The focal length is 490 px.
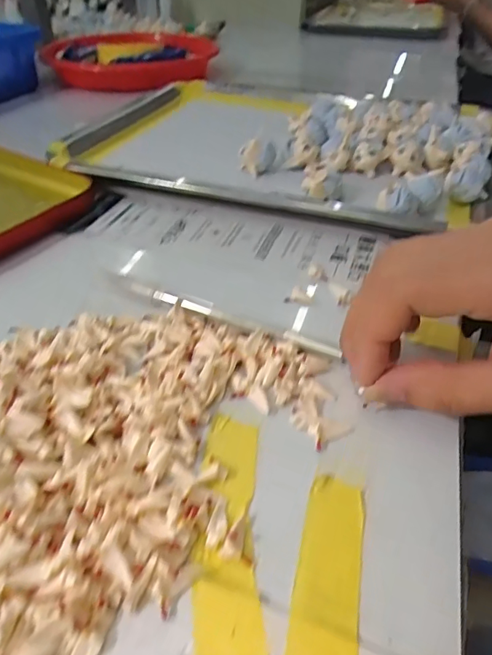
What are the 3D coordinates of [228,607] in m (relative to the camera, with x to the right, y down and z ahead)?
(-0.005, 0.083, 0.145)

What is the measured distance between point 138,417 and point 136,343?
48 millimetres

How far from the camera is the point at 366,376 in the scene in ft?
0.632

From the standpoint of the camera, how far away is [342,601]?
14.8 cm

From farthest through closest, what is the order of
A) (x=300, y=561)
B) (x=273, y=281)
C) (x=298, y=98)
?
1. (x=298, y=98)
2. (x=273, y=281)
3. (x=300, y=561)

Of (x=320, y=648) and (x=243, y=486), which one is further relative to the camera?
(x=243, y=486)

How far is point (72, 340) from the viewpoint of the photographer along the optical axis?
23.1 cm

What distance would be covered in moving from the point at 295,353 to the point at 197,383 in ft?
0.161

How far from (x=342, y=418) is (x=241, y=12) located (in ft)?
3.825

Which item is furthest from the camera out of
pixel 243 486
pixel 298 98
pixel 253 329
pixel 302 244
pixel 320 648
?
pixel 298 98

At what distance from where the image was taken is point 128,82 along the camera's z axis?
561 mm

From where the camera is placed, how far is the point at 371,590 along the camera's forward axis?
15.1 centimetres

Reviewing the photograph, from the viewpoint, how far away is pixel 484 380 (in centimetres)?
17.6

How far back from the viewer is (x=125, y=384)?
0.687ft

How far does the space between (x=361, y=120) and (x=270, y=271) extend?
0.702ft

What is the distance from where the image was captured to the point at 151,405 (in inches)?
7.73

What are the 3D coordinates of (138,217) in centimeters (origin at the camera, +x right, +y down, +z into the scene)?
(-7.5, -7.6, 33.9)

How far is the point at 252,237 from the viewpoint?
0.316 meters

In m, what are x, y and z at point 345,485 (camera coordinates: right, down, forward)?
(0.037, 0.058, 0.180)

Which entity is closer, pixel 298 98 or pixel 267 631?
pixel 267 631

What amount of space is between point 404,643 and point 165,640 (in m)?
0.068

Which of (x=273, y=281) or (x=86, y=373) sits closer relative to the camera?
(x=86, y=373)

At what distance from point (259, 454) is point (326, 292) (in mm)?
111
